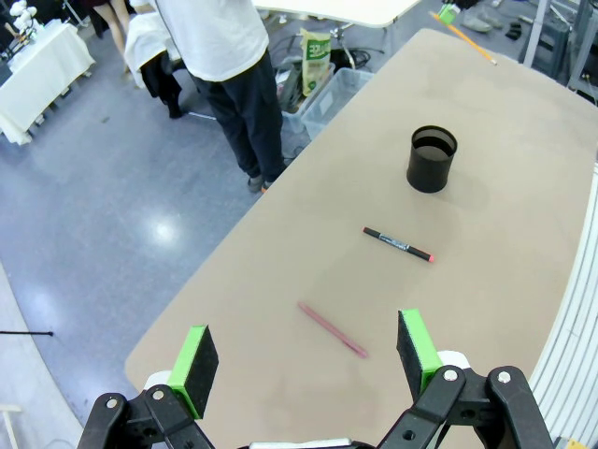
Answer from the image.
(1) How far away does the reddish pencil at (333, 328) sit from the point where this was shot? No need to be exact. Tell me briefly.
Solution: Close to 0.5 m.
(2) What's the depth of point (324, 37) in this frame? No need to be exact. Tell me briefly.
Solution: About 1.7 m.
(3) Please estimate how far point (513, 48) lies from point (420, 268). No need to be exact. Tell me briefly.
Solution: Roughly 2.8 m in a straight line.
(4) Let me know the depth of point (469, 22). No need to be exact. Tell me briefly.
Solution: 2.4 m.
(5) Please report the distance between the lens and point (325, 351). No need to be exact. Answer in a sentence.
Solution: I'd say 0.5 m.
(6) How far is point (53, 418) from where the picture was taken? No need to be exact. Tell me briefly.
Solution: Approximately 1.4 m.
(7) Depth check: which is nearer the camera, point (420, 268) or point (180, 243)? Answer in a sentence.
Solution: Point (420, 268) is nearer.
